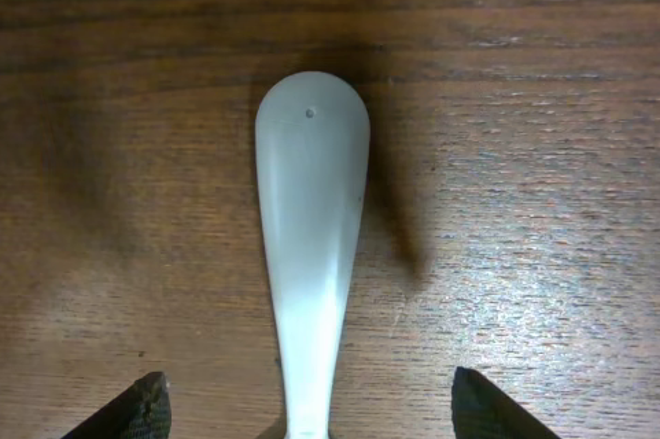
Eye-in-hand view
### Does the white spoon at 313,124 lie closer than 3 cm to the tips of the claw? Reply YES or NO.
NO

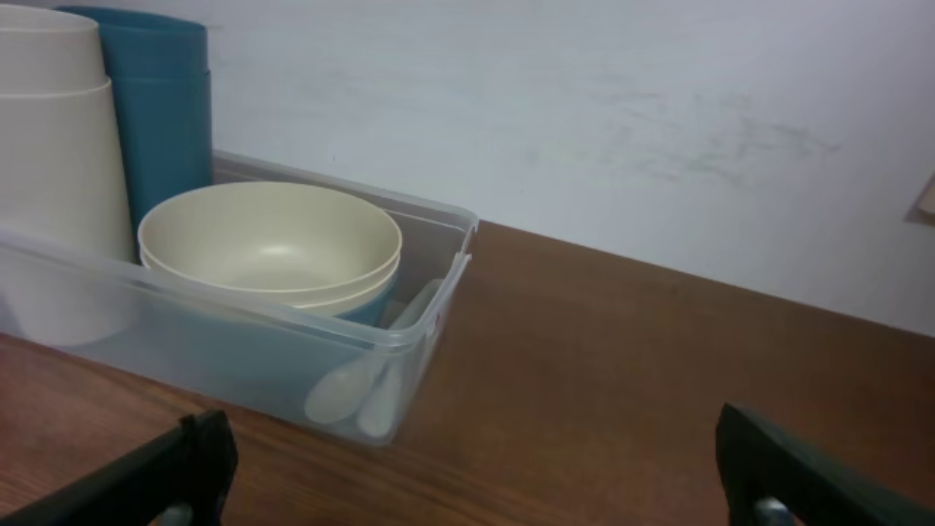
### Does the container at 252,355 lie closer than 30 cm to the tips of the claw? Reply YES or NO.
YES

